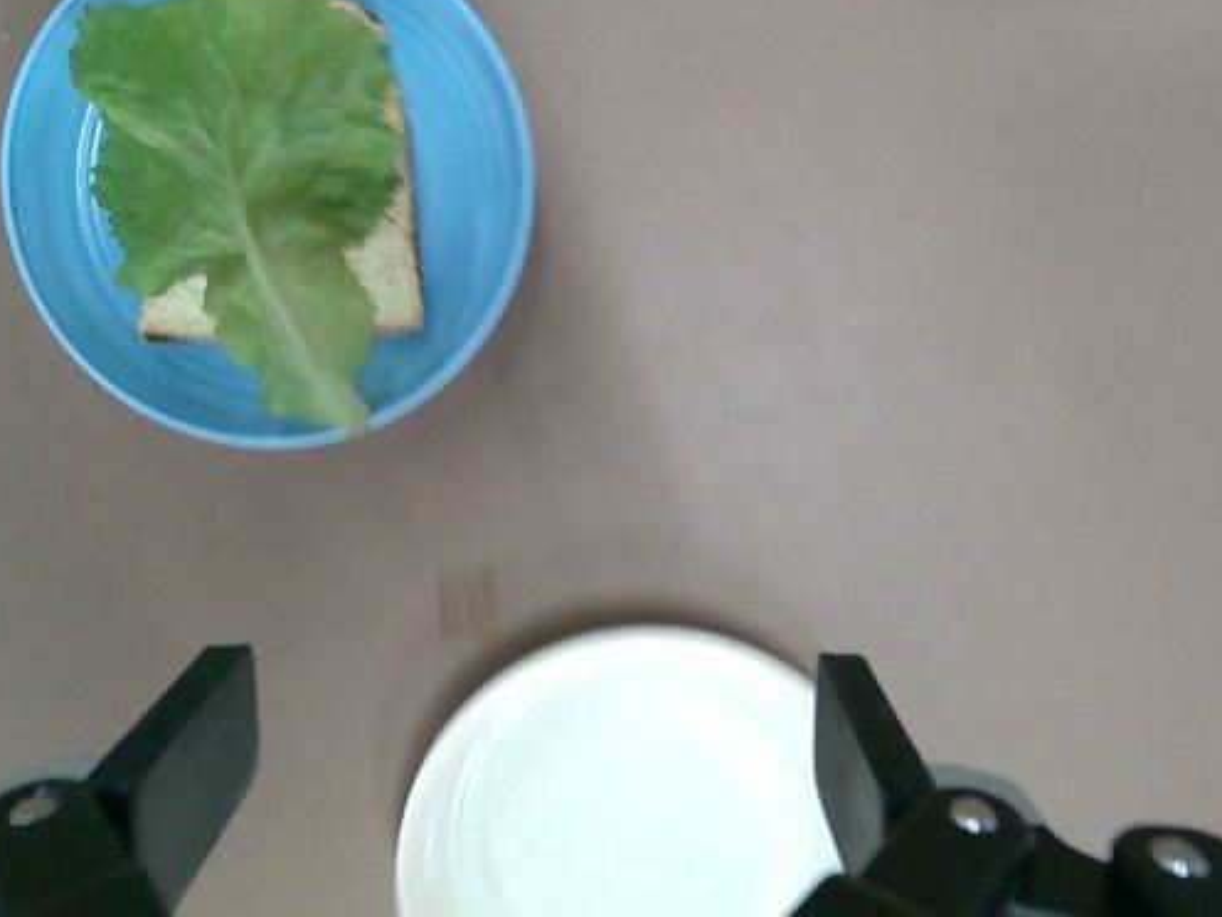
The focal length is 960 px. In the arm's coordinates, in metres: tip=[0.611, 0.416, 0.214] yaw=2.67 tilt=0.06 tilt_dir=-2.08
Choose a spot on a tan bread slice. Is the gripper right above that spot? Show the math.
Tan bread slice: at (397, 264)
Where the gripper would land: (574, 447)
Gap right in the picture ≈ -0.065 m
Gap up in the picture ≈ 0.073 m
Picture right, in the arm's axes = (cos(yaw), sin(yaw)) = (cos(2.67), sin(2.67)) = (-0.891, 0.454)
Picture up, in the arm's axes = (-sin(yaw), cos(yaw)) = (-0.454, -0.891)
Move = gap right * picture right + gap up * picture up = -0.065 * (-0.891, 0.454) + 0.073 * (-0.454, -0.891) = (0.025, -0.095) m
Target = tip + move = (0.611, 0.416) + (0.025, -0.095) = (0.636, 0.321) m
Length of the move = sqrt(0.025^2 + (-0.095)^2) = 0.098 m
Lined up (within 0.02 m)? 0.098 >= 0.02, so no
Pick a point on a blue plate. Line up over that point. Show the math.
Blue plate: at (474, 154)
Where the gripper would land: (574, 447)
Gap right in the picture ≈ -0.036 m
Gap up in the picture ≈ 0.115 m
Picture right, in the arm's axes = (cos(yaw), sin(yaw)) = (cos(2.67), sin(2.67)) = (-0.891, 0.454)
Picture up, in the arm's axes = (-sin(yaw), cos(yaw)) = (-0.454, -0.891)
Move = gap right * picture right + gap up * picture up = -0.036 * (-0.891, 0.454) + 0.115 * (-0.454, -0.891) = (-0.020, -0.119) m
Target = tip + move = (0.611, 0.416) + (-0.020, -0.119) = (0.591, 0.297) m
Length of the move = sqrt((-0.020)^2 + (-0.119)^2) = 0.121 m
Lined up already (within 0.02 m)? 0.121 >= 0.02, so no
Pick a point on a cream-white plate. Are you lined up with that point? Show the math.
Cream-white plate: at (627, 794)
Where the gripper would land: (574, 447)
Gap right in the picture ≈ 0.020 m
Gap up in the picture ≈ -0.143 m
Picture right, in the arm's axes = (cos(yaw), sin(yaw)) = (cos(2.67), sin(2.67)) = (-0.891, 0.454)
Picture up, in the arm's axes = (-sin(yaw), cos(yaw)) = (-0.454, -0.891)
Move = gap right * picture right + gap up * picture up = 0.020 * (-0.891, 0.454) + (-0.143) * (-0.454, -0.891) = (0.047, 0.136) m
Target = tip + move = (0.611, 0.416) + (0.047, 0.136) = (0.658, 0.552) m
Length of the move = sqrt(0.047^2 + 0.136^2) = 0.144 m
Lined up (within 0.02 m)? 0.144 >= 0.02, so no
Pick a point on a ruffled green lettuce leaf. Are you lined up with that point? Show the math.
Ruffled green lettuce leaf: at (250, 154)
Where the gripper would land: (574, 447)
Gap right in the picture ≈ -0.114 m
Gap up in the picture ≈ 0.114 m
Picture right, in the arm's axes = (cos(yaw), sin(yaw)) = (cos(2.67), sin(2.67)) = (-0.891, 0.454)
Picture up, in the arm's axes = (-sin(yaw), cos(yaw)) = (-0.454, -0.891)
Move = gap right * picture right + gap up * picture up = -0.114 * (-0.891, 0.454) + 0.114 * (-0.454, -0.891) = (0.050, -0.153) m
Target = tip + move = (0.611, 0.416) + (0.050, -0.153) = (0.661, 0.263) m
Length of the move = sqrt(0.050^2 + (-0.153)^2) = 0.161 m
Lined up (within 0.02 m)? 0.161 >= 0.02, so no
